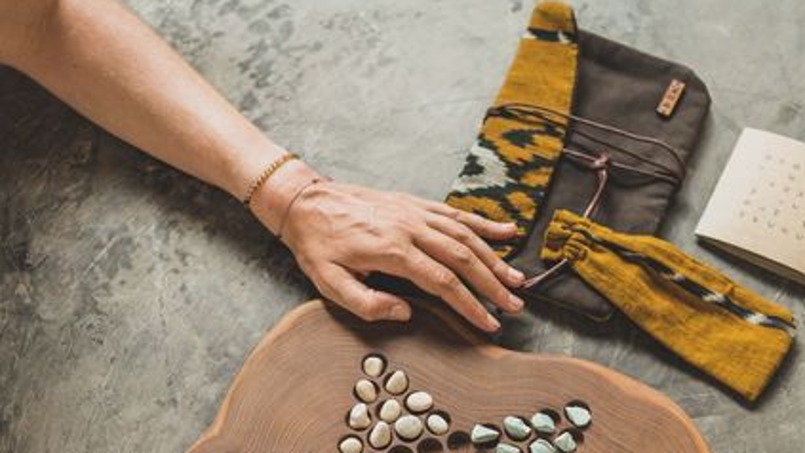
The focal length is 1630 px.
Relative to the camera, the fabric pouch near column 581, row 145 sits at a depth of 43.2 inches.
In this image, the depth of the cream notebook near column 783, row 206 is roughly 42.0 inches.
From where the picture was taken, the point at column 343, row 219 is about 40.7 inches away.
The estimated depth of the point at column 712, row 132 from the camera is 43.6 inches.
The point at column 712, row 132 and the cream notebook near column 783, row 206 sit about 3.2 inches from each other.
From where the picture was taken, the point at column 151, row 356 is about 42.9 inches away.
